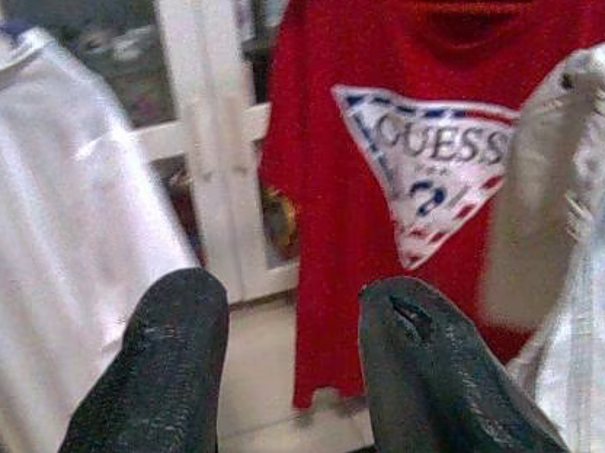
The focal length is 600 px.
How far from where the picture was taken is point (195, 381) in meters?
0.068

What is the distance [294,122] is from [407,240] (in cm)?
18.4

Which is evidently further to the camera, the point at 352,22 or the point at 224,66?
the point at 224,66

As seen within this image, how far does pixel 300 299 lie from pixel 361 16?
0.353m

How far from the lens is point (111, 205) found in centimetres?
38.7

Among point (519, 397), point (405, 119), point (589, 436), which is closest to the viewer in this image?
point (519, 397)

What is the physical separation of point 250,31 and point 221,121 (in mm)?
156

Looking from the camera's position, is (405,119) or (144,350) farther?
(405,119)

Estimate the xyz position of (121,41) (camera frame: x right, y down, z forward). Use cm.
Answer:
(-29.7, -30.3, 95.1)

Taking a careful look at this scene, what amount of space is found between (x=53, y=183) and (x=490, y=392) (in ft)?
1.279

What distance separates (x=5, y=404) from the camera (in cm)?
55.4

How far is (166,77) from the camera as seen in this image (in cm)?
96.3

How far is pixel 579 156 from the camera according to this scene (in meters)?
0.315

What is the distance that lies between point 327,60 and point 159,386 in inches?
22.38

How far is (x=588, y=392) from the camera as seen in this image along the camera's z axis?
31.9 centimetres

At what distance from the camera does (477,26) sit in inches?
21.30

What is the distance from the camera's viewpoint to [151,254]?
39.4 centimetres

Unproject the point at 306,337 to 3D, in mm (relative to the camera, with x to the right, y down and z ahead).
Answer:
(4, 152, 793)

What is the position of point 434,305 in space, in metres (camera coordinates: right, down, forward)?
(0.018, 0.011, 0.084)

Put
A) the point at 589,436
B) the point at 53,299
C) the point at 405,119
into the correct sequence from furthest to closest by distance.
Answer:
the point at 405,119 → the point at 53,299 → the point at 589,436

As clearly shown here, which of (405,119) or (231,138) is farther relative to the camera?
(231,138)

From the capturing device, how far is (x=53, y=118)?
378 mm

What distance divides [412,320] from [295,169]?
0.589 m
